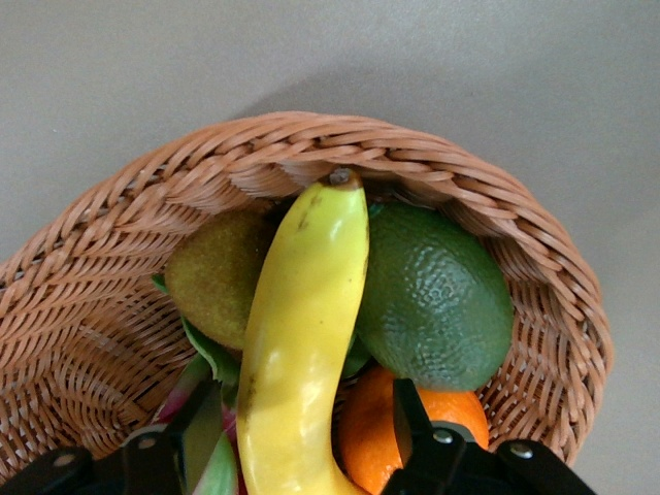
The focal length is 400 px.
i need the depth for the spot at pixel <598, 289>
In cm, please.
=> 14.4 cm
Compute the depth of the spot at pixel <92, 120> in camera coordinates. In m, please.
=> 0.193 m
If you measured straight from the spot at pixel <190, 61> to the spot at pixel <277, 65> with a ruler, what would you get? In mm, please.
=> 40 mm
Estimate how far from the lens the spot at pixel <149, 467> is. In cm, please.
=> 9.7 cm
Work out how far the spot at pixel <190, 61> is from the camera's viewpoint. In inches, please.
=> 7.2 in
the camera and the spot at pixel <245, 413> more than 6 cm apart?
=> yes
